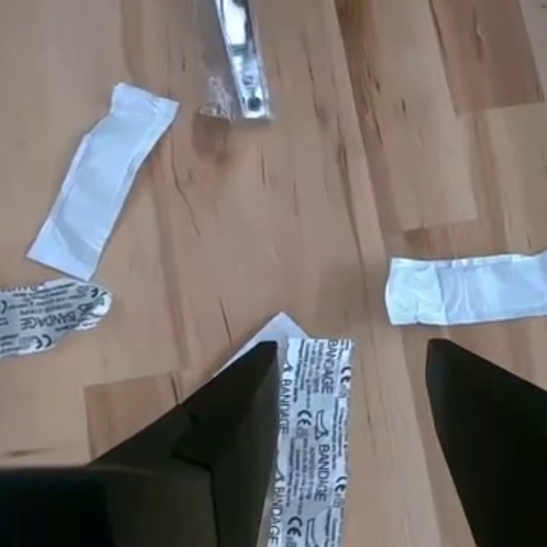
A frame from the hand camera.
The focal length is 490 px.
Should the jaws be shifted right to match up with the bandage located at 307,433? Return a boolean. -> False
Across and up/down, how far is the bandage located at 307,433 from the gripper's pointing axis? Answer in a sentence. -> Go 0.5 inches left and 2.9 inches down.
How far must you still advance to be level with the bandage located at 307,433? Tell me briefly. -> 2.6 inches forward.
